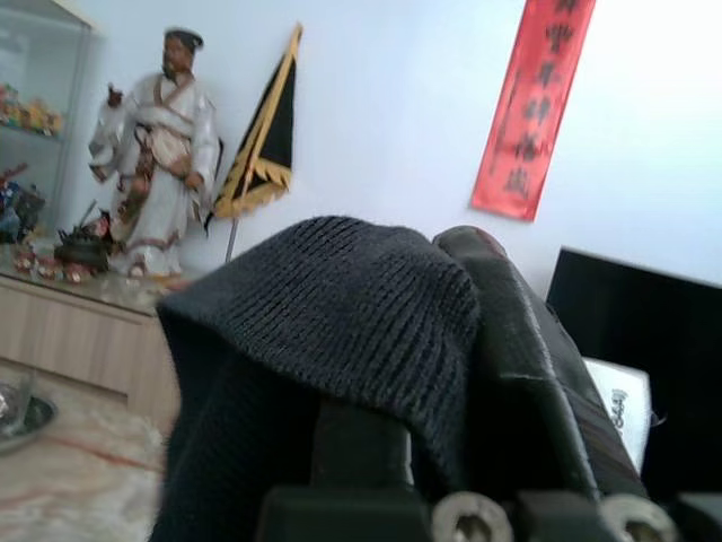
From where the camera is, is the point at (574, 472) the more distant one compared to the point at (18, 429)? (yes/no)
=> no
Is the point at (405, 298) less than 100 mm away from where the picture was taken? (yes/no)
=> yes
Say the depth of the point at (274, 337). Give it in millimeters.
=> 64
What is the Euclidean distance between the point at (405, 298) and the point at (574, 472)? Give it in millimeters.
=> 35
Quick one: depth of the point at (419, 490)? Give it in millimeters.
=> 68
